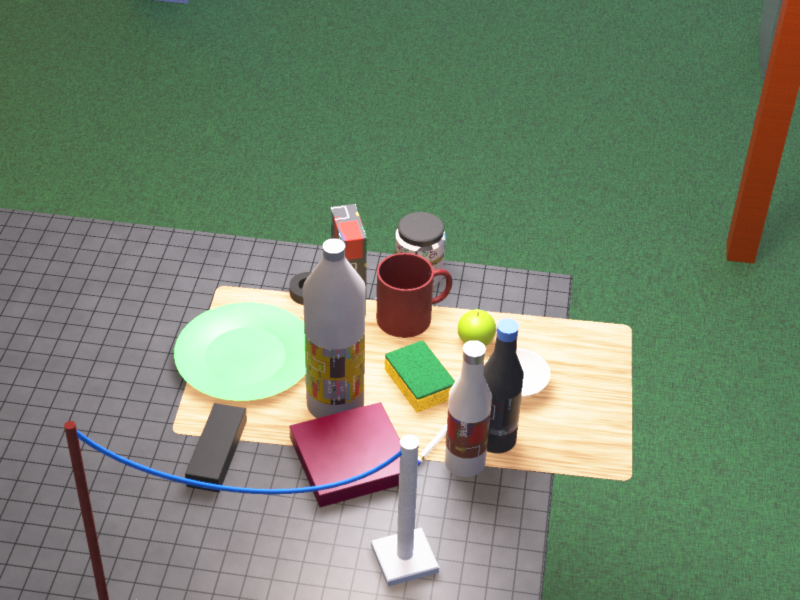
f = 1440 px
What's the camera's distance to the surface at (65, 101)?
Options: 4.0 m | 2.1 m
4.0 m
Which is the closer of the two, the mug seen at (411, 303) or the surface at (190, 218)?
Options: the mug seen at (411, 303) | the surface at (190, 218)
the mug seen at (411, 303)
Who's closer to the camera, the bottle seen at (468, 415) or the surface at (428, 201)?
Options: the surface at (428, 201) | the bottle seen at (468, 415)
the bottle seen at (468, 415)
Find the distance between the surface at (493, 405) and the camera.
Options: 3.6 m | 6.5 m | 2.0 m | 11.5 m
2.0 m
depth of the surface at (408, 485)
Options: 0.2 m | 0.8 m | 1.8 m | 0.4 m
1.8 m
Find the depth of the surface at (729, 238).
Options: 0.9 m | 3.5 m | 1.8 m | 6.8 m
3.5 m
